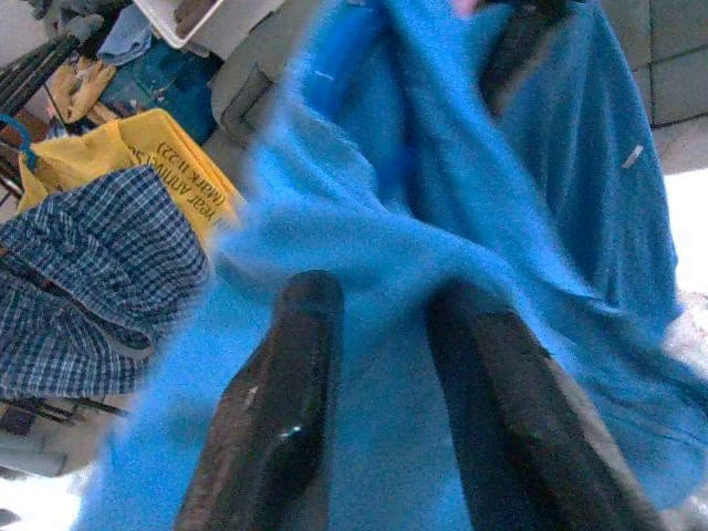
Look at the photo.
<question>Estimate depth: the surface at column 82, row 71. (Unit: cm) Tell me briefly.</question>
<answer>Somewhere near 124.9 cm.</answer>
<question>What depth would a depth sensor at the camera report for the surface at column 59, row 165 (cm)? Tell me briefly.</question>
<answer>Around 68.6 cm.</answer>
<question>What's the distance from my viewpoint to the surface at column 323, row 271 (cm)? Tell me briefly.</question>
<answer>10.3 cm.</answer>
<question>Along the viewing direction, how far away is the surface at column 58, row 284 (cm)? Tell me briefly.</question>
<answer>65.7 cm, roughly.</answer>
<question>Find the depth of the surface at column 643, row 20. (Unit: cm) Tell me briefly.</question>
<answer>75.2 cm, roughly.</answer>
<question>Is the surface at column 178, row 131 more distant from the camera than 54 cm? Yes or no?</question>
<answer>yes</answer>
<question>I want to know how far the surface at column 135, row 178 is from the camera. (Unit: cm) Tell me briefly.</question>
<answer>Roughly 69.0 cm.</answer>
